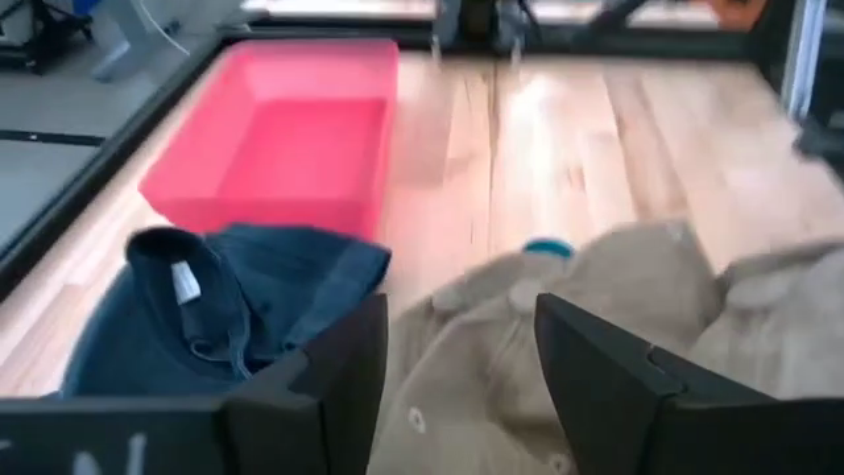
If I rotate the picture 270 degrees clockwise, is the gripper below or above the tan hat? Below
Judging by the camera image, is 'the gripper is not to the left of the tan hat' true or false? False
